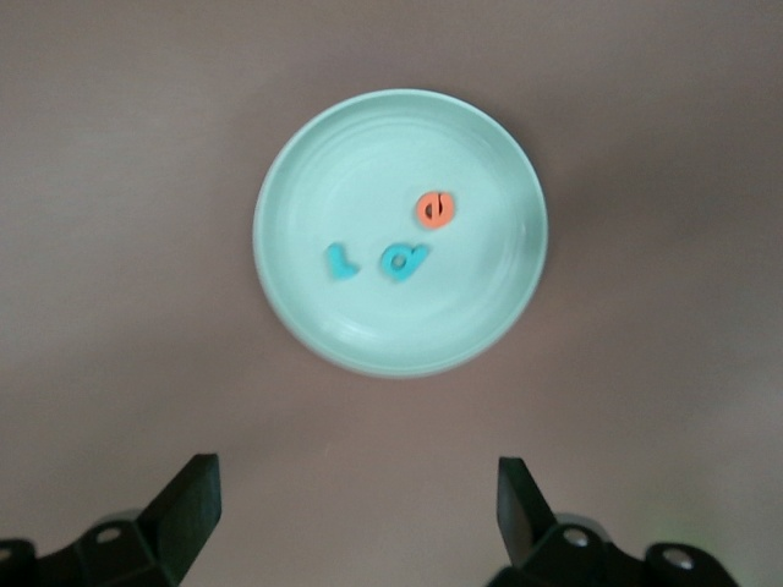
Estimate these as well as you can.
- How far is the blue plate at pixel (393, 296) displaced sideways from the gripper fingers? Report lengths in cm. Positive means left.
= -1.2
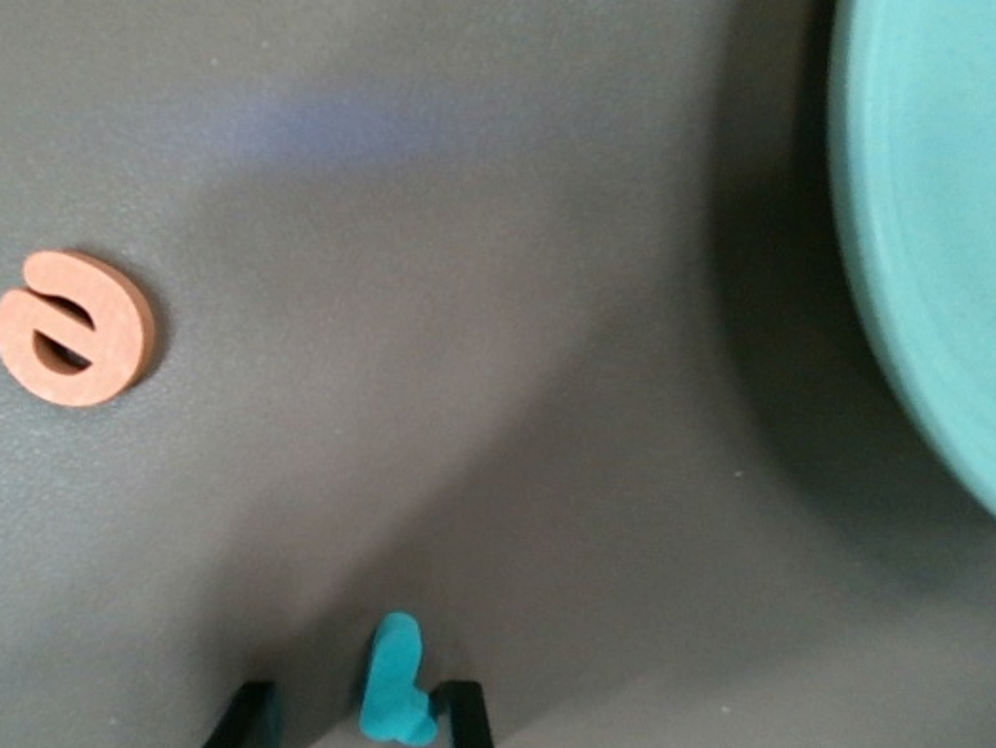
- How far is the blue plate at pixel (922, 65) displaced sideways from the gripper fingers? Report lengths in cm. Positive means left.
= -9.6
